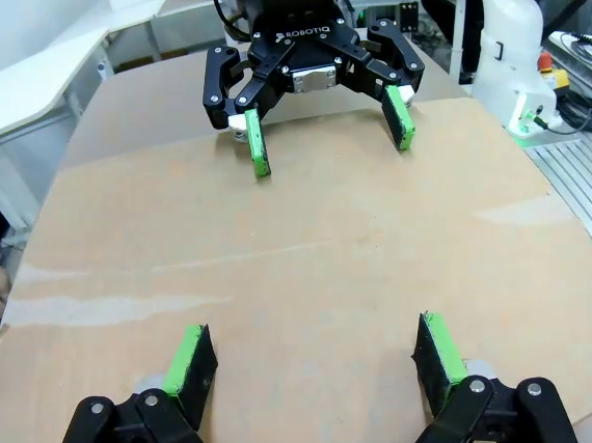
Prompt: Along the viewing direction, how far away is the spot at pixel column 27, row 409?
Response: Roughly 5.1 in from the viewpoint.

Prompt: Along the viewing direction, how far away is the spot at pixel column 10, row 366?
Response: Roughly 5.8 in from the viewpoint.

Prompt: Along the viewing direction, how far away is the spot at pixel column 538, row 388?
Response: Roughly 3.3 in from the viewpoint.

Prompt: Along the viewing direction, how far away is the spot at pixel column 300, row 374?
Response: Roughly 5.9 in from the viewpoint.

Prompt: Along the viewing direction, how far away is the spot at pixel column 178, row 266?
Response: Roughly 7.8 in from the viewpoint.

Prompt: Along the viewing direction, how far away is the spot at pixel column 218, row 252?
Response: Roughly 8.0 in from the viewpoint.

